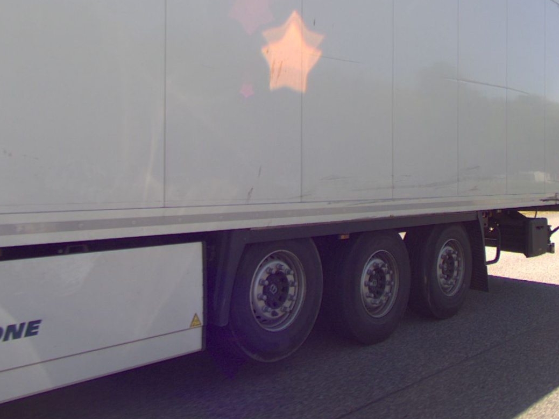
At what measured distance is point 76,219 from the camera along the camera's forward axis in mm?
2643

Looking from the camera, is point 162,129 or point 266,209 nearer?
point 162,129

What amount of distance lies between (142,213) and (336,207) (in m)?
1.79

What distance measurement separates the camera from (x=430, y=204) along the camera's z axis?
527 centimetres

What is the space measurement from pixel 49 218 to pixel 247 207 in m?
1.30

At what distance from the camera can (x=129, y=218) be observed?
2.85 meters

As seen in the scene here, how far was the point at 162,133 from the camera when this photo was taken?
317 cm

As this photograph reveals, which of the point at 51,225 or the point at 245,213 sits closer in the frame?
the point at 51,225

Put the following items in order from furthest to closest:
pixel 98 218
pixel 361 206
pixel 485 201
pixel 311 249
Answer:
1. pixel 311 249
2. pixel 485 201
3. pixel 361 206
4. pixel 98 218

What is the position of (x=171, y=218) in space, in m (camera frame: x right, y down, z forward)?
(-0.63, 0.05, 3.08)

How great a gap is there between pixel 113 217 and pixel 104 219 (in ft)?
0.19

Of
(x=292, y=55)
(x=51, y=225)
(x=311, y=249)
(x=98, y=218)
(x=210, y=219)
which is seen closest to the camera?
(x=51, y=225)

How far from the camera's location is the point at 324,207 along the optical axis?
163 inches

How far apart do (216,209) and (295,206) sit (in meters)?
0.70

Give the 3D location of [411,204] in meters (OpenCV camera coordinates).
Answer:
(1.20, -0.05, 5.02)

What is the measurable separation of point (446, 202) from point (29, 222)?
4151 mm

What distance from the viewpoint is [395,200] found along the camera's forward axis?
4.82 meters

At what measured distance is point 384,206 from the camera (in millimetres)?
4743

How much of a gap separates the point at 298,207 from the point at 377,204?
102 cm

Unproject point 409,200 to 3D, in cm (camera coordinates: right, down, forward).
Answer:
(118, -9, 501)

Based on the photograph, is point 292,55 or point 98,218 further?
point 292,55

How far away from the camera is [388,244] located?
8279 mm

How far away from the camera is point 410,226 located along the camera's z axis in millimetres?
5953
